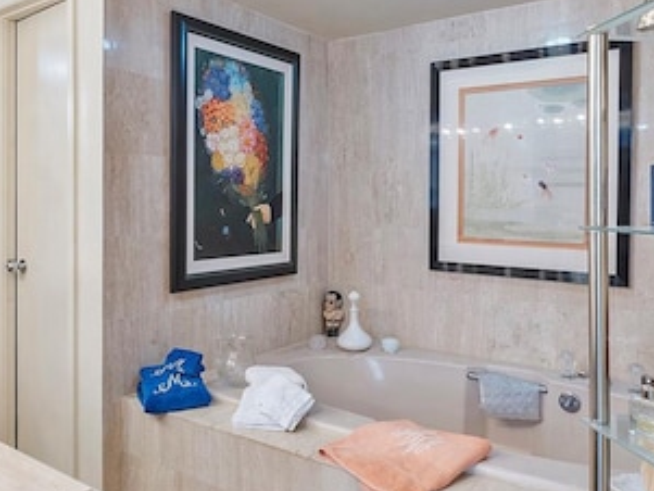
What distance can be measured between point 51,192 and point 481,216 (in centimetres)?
191

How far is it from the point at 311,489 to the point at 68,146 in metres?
1.53

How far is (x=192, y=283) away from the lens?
2455mm

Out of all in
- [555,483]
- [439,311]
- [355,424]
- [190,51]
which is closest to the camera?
[555,483]

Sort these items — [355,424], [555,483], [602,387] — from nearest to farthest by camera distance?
[602,387]
[555,483]
[355,424]

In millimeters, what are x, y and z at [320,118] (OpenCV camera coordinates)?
(-37, -702, 3148)

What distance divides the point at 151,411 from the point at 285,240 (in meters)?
1.10

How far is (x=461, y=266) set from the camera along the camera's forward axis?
2828 mm

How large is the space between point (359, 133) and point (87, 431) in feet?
6.20

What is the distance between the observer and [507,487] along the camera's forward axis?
161 cm

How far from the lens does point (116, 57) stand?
2.12m

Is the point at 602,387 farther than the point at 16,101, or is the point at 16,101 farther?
the point at 16,101

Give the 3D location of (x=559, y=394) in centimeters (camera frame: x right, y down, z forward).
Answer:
(95, 60, 248)

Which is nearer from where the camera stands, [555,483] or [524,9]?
[555,483]

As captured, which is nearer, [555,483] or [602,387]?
[602,387]

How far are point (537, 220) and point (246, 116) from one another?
1.39 meters

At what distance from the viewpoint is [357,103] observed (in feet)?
10.1

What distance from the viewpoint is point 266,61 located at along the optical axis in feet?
9.03

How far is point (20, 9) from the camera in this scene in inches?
96.0

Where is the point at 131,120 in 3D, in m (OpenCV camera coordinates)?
(-0.75, -0.48, 2.20)

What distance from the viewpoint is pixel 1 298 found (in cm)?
260

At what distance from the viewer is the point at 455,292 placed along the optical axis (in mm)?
2885

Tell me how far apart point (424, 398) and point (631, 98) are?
1.58 m
